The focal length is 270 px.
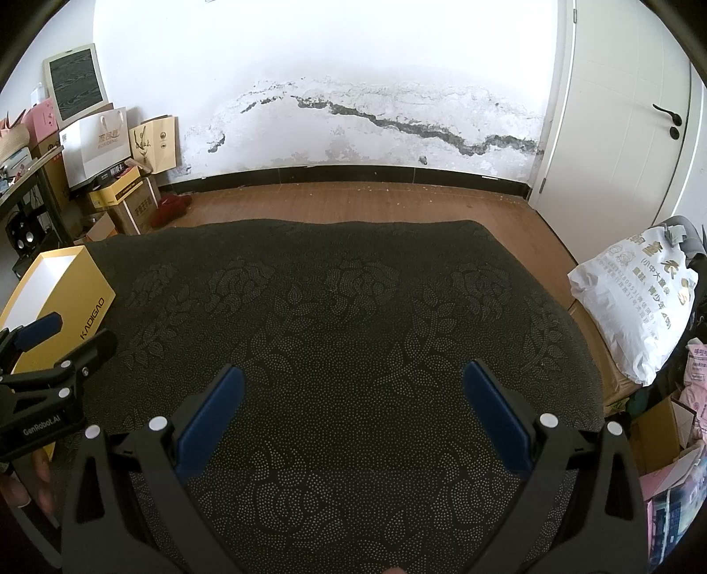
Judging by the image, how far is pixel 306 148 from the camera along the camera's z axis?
1355 mm

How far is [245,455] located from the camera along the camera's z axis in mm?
194

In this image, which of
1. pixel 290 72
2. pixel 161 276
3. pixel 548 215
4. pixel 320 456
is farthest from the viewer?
pixel 548 215

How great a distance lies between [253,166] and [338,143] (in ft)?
1.710

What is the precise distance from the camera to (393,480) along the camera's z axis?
0.184 m

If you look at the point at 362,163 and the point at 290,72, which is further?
the point at 362,163

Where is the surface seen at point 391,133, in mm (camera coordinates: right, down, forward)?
(198, -854, 1298)

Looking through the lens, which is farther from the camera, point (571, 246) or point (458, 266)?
point (571, 246)

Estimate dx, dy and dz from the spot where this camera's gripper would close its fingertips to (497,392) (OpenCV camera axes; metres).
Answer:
(0.048, -0.001, -0.050)

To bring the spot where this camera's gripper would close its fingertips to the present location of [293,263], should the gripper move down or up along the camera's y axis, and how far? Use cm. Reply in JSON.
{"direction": "up", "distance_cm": 7.2}

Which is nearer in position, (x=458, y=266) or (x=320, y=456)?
(x=320, y=456)

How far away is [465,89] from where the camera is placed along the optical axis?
1.070 m

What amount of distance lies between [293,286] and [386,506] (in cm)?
26.6

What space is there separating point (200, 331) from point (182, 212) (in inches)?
55.32

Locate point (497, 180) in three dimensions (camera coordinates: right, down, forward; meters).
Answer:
(0.901, -0.691, 1.441)

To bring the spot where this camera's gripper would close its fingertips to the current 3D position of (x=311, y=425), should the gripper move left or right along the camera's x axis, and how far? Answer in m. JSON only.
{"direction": "left", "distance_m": 0.040}

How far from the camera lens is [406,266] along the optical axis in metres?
0.360

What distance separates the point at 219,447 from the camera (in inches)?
7.70

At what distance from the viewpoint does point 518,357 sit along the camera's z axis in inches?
10.29

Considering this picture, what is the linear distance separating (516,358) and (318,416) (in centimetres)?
22.1

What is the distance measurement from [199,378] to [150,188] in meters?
1.549

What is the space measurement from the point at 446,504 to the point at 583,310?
748mm

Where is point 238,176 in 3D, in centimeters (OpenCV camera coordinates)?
(-71.4, -69.5, 144.8)

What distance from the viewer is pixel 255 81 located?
1.040 metres

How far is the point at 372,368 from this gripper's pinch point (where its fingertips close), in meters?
0.137

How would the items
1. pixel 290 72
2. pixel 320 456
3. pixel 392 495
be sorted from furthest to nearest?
pixel 290 72
pixel 320 456
pixel 392 495

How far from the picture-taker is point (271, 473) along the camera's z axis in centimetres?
18.5
